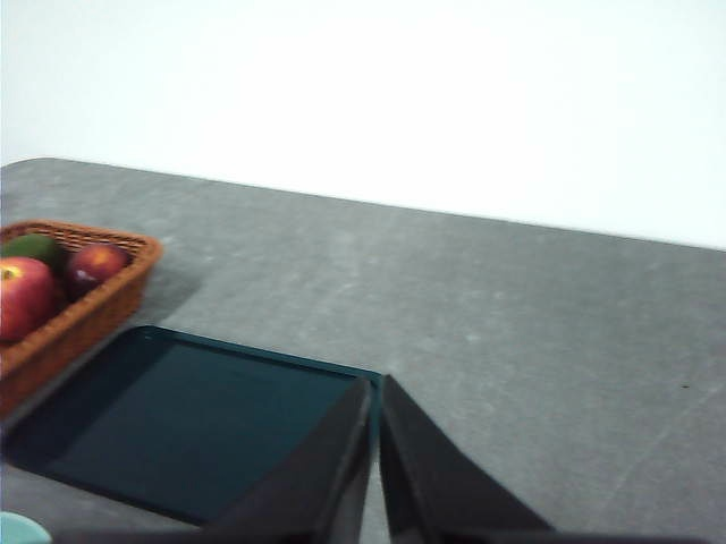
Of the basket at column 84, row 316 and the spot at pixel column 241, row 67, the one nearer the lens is the basket at column 84, row 316.
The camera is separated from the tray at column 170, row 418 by 0.404 m.
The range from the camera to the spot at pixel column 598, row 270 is 0.618 m.
